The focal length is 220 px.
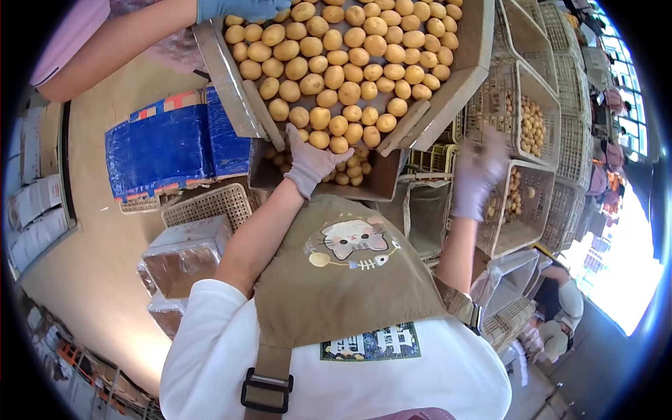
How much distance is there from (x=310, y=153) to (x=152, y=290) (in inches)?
58.29

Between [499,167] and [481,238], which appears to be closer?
[499,167]

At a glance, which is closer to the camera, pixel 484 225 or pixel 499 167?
pixel 499 167

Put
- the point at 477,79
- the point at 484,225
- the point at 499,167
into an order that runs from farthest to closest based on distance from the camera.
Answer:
1. the point at 484,225
2. the point at 477,79
3. the point at 499,167

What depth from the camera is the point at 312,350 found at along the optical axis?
169 millimetres

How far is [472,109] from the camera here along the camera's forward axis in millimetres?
710

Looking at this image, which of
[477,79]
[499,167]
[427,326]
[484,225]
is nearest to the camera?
[427,326]

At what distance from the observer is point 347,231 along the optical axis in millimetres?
324

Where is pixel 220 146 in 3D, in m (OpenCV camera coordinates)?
(-0.456, -0.247, 0.732)

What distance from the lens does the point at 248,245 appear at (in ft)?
1.037

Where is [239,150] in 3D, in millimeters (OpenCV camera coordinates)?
(-368, -223, 735)

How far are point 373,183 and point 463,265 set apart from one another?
44.5 centimetres

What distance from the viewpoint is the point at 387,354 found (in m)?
0.170

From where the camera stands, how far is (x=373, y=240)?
298 millimetres

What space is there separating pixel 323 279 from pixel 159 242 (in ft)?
2.885

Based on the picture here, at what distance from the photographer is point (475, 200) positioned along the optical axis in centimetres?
32.3

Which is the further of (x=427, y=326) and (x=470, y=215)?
(x=470, y=215)

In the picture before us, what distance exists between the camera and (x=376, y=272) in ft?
0.807

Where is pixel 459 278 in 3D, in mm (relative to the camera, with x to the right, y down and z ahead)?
(228, 127, 343)

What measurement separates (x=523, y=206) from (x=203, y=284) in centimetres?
136.3

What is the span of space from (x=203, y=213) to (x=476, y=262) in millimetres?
1293

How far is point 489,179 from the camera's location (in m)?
0.303

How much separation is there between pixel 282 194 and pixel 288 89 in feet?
0.697
